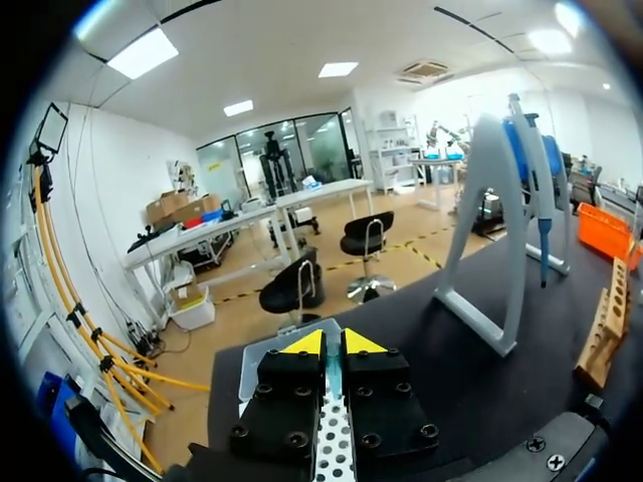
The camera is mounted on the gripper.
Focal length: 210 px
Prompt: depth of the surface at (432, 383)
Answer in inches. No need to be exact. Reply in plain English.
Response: The depth of the surface at (432, 383) is 8 inches.

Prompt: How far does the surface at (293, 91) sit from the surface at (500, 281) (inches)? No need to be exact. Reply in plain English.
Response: Straight-line distance, the surface at (500, 281) to the surface at (293, 91): 185 inches.

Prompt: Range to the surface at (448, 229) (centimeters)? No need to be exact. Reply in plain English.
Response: From where the picture was taken, the surface at (448, 229) is about 227 centimeters away.

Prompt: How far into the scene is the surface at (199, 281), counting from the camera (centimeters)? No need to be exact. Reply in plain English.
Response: The distance from the camera to the surface at (199, 281) is 236 centimeters.

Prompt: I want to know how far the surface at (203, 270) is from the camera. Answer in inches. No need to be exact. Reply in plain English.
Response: From the lens, the surface at (203, 270) is about 105 inches away.

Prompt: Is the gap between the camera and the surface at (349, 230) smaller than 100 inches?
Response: yes

